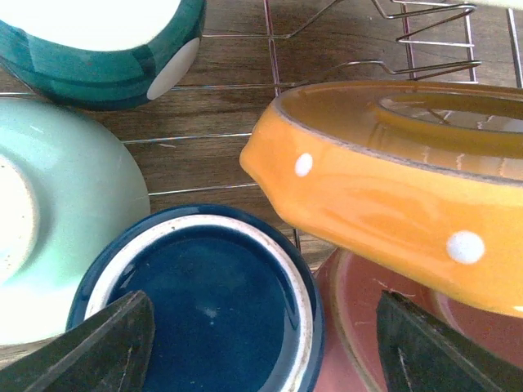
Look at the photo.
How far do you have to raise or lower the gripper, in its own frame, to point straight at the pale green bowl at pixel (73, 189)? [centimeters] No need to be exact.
up by 2 centimeters

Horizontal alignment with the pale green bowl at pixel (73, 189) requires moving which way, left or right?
left

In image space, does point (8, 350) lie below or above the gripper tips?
below

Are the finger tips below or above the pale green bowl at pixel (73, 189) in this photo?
below

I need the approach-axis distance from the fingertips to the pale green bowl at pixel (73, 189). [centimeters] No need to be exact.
4 centimeters

